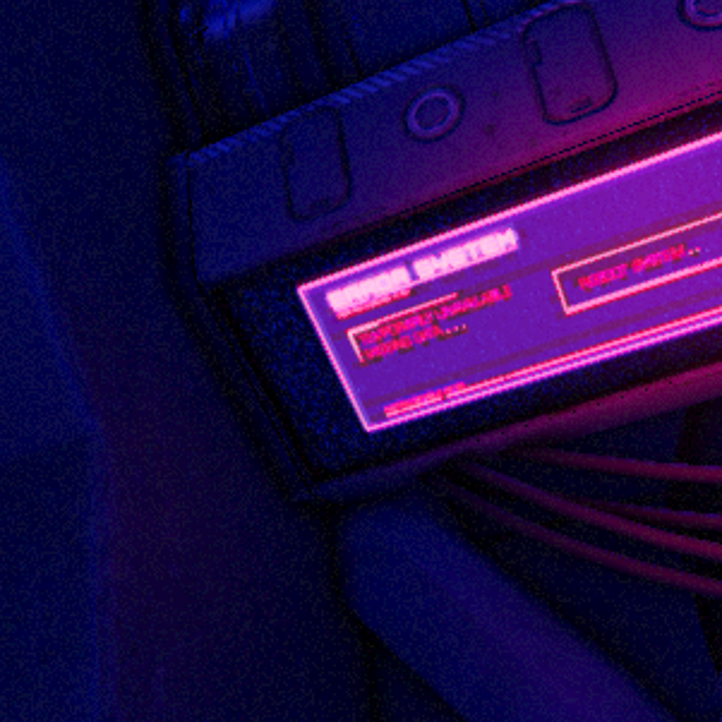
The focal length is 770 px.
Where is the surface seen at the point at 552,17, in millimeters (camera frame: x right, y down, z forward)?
(1074, -1854, 4237)

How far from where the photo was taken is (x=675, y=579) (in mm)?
4052

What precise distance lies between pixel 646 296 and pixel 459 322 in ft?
3.54

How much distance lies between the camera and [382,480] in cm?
505

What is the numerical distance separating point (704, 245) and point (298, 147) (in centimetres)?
239

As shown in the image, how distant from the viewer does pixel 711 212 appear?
12.8 ft

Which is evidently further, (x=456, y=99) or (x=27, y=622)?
(x=456, y=99)

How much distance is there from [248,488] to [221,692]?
1222 millimetres

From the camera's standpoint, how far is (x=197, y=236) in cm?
483

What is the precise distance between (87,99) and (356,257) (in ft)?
5.42

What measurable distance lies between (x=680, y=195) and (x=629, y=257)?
413mm

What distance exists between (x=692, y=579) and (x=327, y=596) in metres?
2.37

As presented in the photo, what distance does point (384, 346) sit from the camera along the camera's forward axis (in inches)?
183

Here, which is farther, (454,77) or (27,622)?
(454,77)

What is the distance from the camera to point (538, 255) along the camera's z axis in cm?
422

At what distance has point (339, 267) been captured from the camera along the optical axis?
4.54 m

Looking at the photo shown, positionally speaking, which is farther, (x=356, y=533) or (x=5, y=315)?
(x=356, y=533)

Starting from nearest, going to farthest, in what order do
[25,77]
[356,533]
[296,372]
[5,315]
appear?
[5,315], [25,77], [296,372], [356,533]

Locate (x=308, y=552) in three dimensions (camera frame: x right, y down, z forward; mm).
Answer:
(-313, 1269, 5070)

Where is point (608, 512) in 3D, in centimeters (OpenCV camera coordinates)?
(155, 94, 452)

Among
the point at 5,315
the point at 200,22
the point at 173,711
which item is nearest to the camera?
the point at 173,711

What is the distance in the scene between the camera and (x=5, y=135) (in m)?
3.94

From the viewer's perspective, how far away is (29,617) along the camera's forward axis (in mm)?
3564
